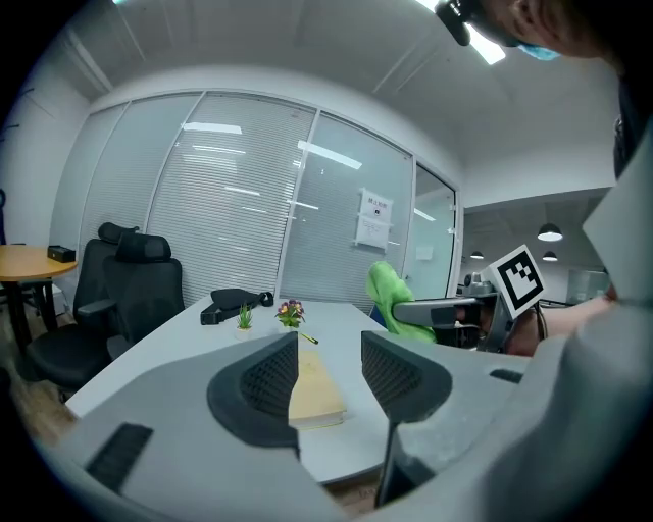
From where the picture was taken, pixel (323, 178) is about 1123 millimeters away.
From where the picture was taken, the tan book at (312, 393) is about 267 millimeters away.
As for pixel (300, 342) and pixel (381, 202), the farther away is pixel (381, 202).
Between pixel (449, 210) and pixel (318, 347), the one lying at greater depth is pixel (449, 210).
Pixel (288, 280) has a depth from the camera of 1083 millimeters.
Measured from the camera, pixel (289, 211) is 1047 millimeters away.
